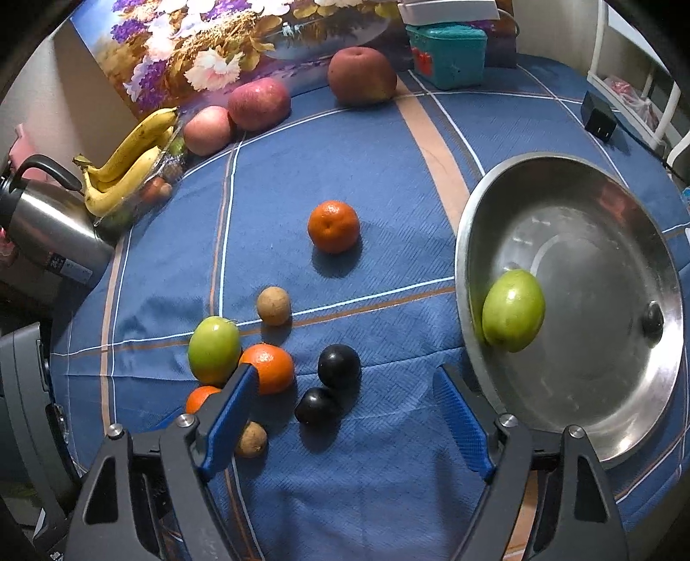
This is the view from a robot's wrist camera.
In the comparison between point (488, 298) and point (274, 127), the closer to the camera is point (488, 298).
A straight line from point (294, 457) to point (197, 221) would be 25 centimeters long.
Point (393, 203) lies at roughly 19 centimeters from the camera.
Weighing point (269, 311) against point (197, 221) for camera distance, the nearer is point (269, 311).
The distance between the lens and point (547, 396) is 13 centimeters.
